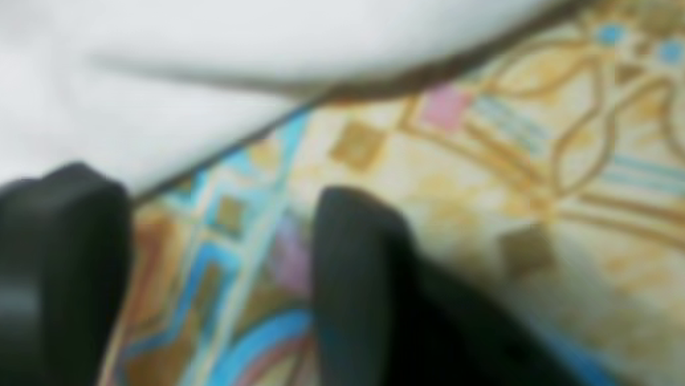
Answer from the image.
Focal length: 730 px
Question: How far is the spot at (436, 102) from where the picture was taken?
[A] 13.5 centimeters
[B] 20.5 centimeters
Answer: [A]

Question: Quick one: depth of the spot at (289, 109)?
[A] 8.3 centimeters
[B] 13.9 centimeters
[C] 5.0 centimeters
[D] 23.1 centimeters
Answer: [B]

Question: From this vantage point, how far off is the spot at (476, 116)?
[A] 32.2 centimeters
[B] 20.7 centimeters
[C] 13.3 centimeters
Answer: [C]

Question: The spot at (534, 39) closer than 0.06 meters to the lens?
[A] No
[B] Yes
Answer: [A]

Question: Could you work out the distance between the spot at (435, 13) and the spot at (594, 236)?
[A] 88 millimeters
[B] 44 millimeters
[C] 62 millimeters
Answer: [B]

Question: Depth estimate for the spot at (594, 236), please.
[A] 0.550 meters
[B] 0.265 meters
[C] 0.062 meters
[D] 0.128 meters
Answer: [D]

